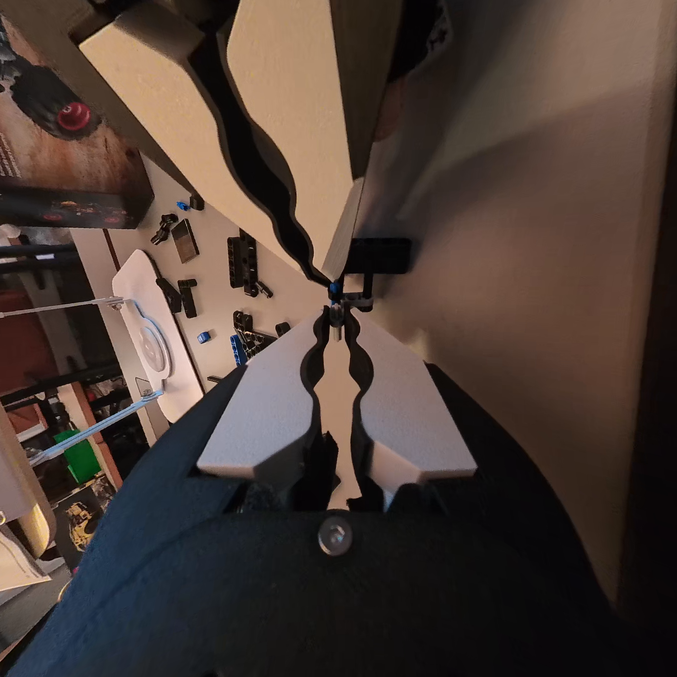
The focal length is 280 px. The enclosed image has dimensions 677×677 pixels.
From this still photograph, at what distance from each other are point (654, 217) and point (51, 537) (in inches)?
19.27

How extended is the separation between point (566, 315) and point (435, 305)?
0.170ft

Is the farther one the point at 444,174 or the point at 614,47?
the point at 444,174

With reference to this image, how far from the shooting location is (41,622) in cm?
127.7

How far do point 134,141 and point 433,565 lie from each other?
12.9 centimetres

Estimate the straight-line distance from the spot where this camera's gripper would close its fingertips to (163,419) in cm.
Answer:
45.0

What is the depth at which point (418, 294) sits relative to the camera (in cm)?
14.6

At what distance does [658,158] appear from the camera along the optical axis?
8.7 centimetres

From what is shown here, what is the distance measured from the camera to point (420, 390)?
8.4 cm

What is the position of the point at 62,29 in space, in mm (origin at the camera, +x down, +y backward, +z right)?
(-70, -64, -63)

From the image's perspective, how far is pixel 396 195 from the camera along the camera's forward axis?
139 millimetres

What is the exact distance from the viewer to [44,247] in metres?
1.092

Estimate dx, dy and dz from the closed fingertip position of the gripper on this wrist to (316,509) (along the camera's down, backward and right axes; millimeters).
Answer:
(148, -68, -17)

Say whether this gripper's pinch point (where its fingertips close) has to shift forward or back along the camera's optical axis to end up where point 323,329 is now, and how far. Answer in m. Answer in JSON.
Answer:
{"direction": "back", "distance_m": 0.031}

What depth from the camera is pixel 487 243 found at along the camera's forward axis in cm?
12.1

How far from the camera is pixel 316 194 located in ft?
0.286

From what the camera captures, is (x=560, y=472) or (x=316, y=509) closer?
(x=560, y=472)

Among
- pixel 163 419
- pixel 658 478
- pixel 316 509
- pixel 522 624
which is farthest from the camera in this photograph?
pixel 163 419

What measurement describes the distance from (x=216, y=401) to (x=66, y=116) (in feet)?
1.012

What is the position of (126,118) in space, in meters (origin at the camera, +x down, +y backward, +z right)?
(-0.062, -0.079, -0.059)

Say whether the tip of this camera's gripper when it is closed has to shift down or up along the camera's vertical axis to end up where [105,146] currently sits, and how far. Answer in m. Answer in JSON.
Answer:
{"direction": "up", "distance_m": 0.152}

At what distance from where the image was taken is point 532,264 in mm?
114

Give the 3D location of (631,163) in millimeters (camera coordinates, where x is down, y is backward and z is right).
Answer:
(-56, -91, 94)

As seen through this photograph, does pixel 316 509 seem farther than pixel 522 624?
Yes

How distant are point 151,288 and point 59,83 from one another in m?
0.180

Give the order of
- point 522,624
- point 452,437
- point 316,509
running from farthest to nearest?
1. point 316,509
2. point 452,437
3. point 522,624

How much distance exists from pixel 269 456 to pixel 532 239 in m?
0.122
